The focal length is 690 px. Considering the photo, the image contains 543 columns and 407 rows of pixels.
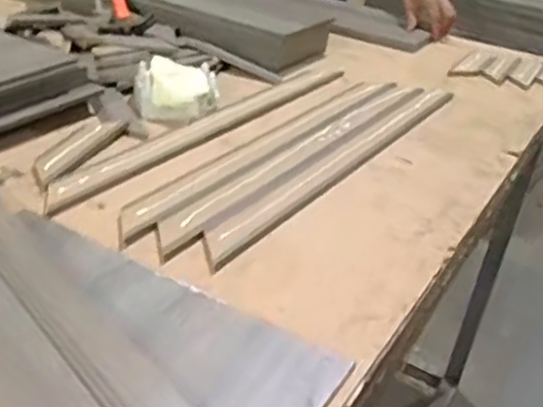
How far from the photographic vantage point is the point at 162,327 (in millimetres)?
561

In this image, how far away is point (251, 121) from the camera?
978mm

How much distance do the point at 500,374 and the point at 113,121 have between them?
192.1cm

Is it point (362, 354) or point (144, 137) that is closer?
point (362, 354)

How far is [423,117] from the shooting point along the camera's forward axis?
1061 millimetres

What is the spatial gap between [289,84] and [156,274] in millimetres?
577

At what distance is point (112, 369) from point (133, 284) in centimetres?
11.9

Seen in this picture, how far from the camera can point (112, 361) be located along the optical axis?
501 mm

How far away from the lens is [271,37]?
3.864 ft

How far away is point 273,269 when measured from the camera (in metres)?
0.670

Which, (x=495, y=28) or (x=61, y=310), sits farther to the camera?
(x=495, y=28)

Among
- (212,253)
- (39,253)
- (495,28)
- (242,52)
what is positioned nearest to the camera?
(39,253)

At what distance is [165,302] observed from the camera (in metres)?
0.594

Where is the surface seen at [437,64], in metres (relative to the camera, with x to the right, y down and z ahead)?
(0.319, -0.269, 1.360)

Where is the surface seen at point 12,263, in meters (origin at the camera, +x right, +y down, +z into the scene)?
(-0.225, 0.052, 0.588)

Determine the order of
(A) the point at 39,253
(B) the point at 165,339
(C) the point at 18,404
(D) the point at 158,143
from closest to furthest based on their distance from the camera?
(C) the point at 18,404 → (B) the point at 165,339 → (A) the point at 39,253 → (D) the point at 158,143

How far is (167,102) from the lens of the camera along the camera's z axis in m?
0.938

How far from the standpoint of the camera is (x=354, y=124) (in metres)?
1.003

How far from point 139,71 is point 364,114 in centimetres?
33.7

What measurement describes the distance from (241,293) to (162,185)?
0.209 metres

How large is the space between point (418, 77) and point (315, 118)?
409 mm

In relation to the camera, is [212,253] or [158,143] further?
[158,143]

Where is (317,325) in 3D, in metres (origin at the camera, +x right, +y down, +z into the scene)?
(0.039, 0.106, 0.608)
